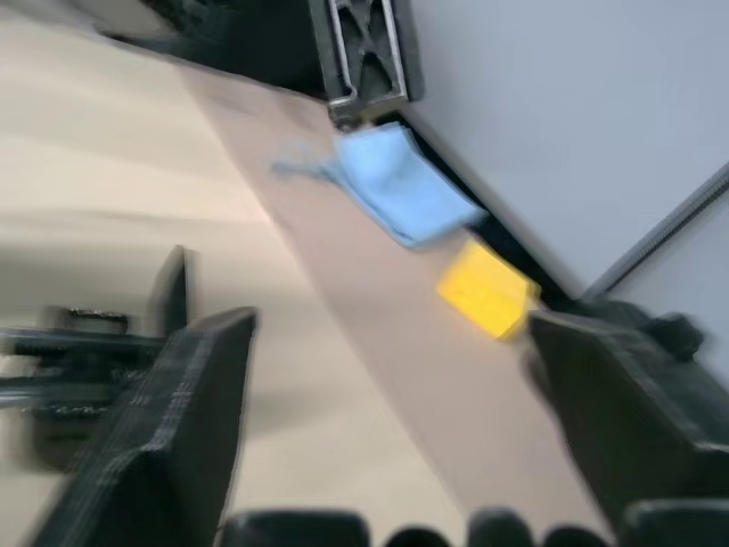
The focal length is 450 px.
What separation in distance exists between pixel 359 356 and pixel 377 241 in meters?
0.209

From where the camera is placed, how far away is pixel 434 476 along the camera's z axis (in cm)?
32.8

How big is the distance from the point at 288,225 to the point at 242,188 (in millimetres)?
67

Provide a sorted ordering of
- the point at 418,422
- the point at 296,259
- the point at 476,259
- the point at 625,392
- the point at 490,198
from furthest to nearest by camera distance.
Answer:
the point at 490,198, the point at 476,259, the point at 296,259, the point at 418,422, the point at 625,392

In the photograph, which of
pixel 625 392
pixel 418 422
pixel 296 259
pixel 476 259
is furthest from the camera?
pixel 476 259

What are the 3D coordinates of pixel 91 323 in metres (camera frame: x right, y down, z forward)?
(-0.128, 0.023, 0.205)

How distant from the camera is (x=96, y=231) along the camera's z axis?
336mm

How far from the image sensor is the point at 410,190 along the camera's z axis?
0.682 m

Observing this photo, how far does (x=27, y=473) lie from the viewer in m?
0.208

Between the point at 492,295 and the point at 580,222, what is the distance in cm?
36.4

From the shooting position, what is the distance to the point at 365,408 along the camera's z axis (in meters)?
0.344

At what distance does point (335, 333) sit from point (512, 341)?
0.832 ft

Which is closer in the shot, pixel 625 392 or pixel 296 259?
pixel 625 392

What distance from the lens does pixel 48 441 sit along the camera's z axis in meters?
0.183

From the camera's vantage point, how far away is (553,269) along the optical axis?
2.635 ft

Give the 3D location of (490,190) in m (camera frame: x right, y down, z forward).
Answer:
(0.241, -0.163, 0.887)

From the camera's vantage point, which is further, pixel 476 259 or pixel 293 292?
pixel 476 259

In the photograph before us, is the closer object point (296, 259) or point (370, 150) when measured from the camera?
point (296, 259)

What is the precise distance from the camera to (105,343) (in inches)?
7.83

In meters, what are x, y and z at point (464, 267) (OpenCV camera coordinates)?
(0.111, -0.007, 0.523)

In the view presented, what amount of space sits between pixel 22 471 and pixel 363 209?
1.507 ft

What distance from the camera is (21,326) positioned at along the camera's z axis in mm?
256
